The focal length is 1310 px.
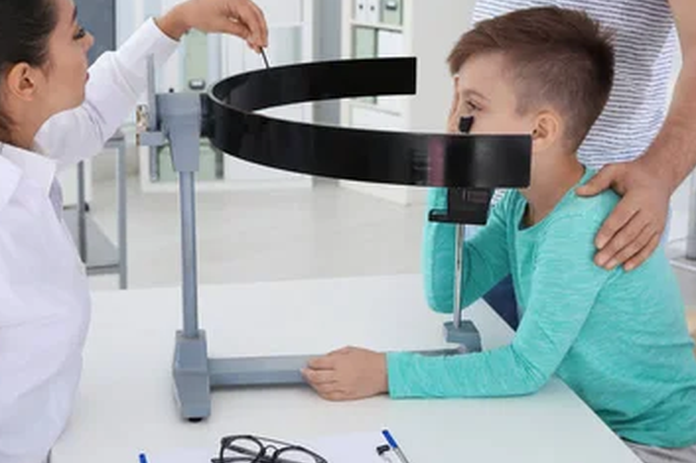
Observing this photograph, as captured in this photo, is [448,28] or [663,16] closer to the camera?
[663,16]

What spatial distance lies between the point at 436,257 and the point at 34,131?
0.59 m

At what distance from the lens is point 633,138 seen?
202cm

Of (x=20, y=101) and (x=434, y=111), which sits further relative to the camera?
(x=434, y=111)

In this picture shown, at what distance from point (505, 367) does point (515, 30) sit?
0.42 m

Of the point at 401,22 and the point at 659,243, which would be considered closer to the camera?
the point at 659,243

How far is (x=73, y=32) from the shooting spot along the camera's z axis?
1.58 m

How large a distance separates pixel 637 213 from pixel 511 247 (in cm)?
29

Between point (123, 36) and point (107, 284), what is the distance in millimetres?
1664

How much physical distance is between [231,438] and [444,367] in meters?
0.30

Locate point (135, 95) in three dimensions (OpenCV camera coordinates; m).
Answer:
(-0.33, -0.21, 2.03)

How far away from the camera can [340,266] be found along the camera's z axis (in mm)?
4402

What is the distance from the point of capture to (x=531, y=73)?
165cm

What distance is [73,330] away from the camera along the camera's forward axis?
150 cm

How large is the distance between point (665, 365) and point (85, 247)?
225 cm

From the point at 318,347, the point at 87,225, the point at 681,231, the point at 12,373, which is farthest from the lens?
the point at 681,231

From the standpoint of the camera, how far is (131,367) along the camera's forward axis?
1683 millimetres

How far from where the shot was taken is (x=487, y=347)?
1.78m

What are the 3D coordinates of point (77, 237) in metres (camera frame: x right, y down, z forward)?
(-0.76, 0.02, 3.67)

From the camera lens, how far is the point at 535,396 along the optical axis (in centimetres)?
161

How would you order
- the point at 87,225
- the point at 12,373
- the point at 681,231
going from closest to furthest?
the point at 12,373 < the point at 87,225 < the point at 681,231

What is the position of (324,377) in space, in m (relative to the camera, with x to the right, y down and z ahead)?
(-0.03, 0.18, 1.59)

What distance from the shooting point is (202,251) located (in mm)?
4580
